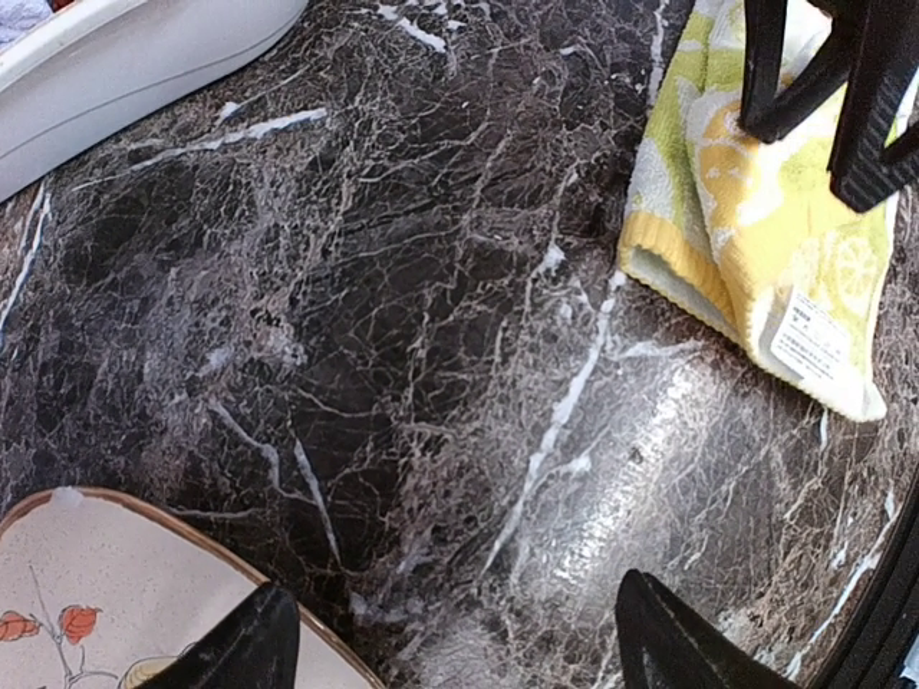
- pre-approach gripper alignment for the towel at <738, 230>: Right by 89 mm and up by 66 mm
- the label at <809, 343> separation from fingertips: 142 mm
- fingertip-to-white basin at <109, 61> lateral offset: Left by 108 mm
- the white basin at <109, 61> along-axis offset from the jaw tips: 74 mm
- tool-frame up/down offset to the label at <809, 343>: Up by 31 mm
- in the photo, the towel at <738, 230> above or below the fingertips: Above
